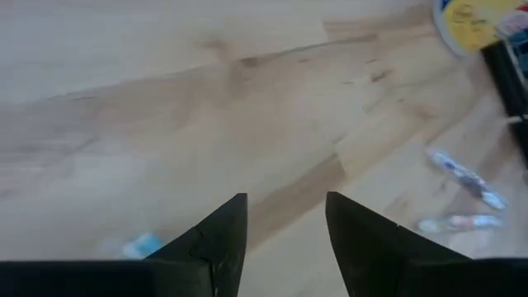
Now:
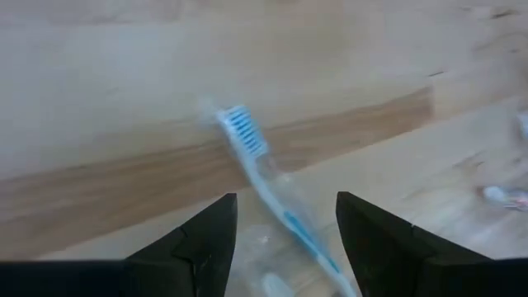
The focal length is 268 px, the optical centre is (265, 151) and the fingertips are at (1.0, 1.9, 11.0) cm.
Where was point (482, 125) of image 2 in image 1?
[396, 169]
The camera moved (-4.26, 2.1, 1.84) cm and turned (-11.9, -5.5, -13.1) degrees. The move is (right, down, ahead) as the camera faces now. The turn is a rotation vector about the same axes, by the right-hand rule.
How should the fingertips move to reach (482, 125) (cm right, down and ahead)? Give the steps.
Same point in image 1: (396, 169)
Lens distortion: small
Without the rotation = (396, 169) rotated by (11.9, 5.5, 13.1) degrees = (427, 147)
Shift in x = 427 − 482 = -55 px
Pixels from centre = 427 − 265 = 162 px
Depth = (focal length × move right − pixels from centre × move ahead) / shift = (268 × (-4.26) − 162 × 1.84) / (-55) = (-1141.68 − 298.08) / (-55) = -1439.76 / (-55) = 26.2 cm
Right of the camera ≈ 21.5 cm
Down from the camera ≈ -2.5 cm
From the fingertips = (right, down, depth) − fingertips = (21.5, -2.5, 26.2) − (1.0, 1.9, 11.0) = (20.5, -4.4, 15.2) cm
Would the fingertips close on that exact spot? no
